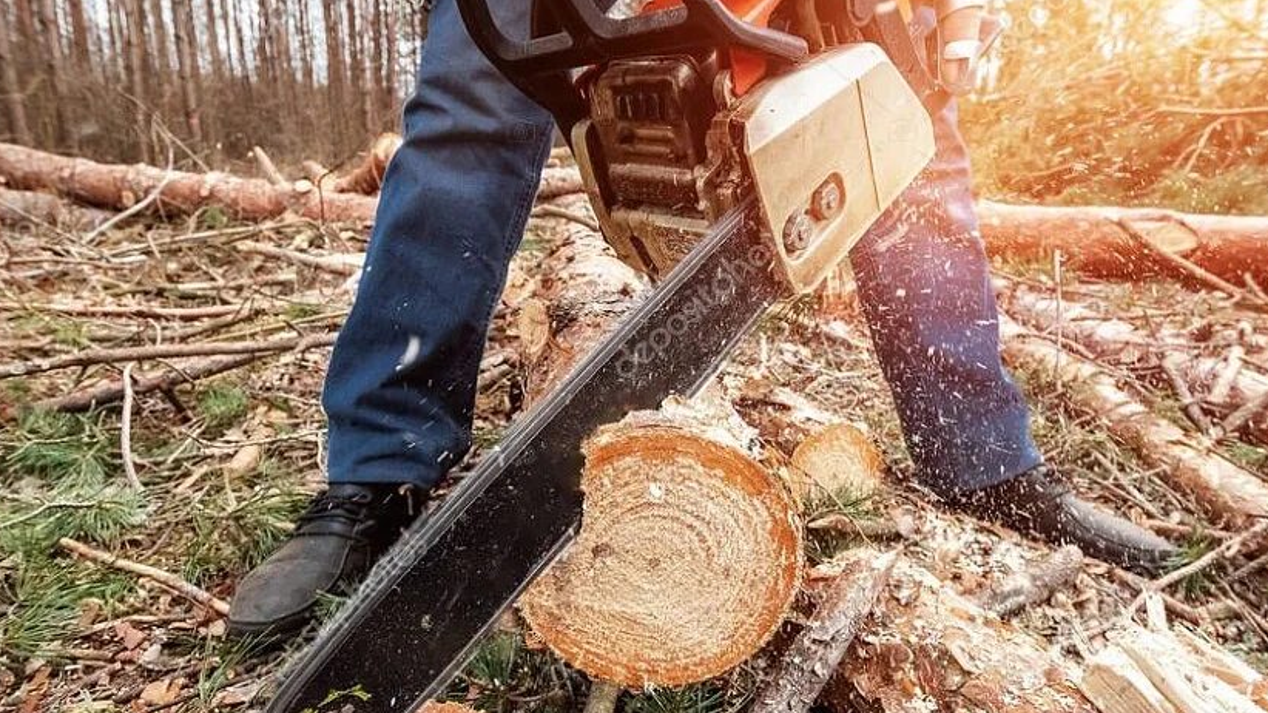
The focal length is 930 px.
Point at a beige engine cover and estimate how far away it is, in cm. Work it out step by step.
Location: (832, 155)
Edges: (789, 281), (869, 43)
Size in pixels = sqrt((869 - 789)^2 + (281 - 43)^2) = 251 px
True size ≈ 18.5 cm
Depth = focal length * true size / size in pixels = 930 * 18.5 / 251 = 68.5 cm
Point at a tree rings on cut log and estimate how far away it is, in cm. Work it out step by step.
Location: (671, 554)
Edges: (610, 681), (733, 415)
Size in pixels = sqrt((733 - 610)^2 + (681 - 415)^2) = 293 px
True size ≈ 19.4 cm
Depth = focal length * true size / size in pixels = 930 * 19.4 / 293 = 61.6 cm
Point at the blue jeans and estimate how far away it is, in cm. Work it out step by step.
Location: (485, 230)
Edges: (374, 249), (997, 335)
Size in pixels = sqrt((997 - 374)^2 + (335 - 249)^2) = 629 px
True size ≈ 61.7 cm
Depth = focal length * true size / size in pixels = 930 * 61.7 / 629 = 91.2 cm
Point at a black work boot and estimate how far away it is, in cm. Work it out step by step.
Location: (1068, 520)
Edges: (963, 494), (1176, 559)
Size in pixels = sqrt((1176 - 963)^2 + (559 - 494)^2) = 223 px
True size ≈ 23.1 cm
Depth = focal length * true size / size in pixels = 930 * 23.1 / 223 = 96.3 cm
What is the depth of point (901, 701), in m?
0.65
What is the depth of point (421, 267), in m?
0.89
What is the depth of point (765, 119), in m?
0.62
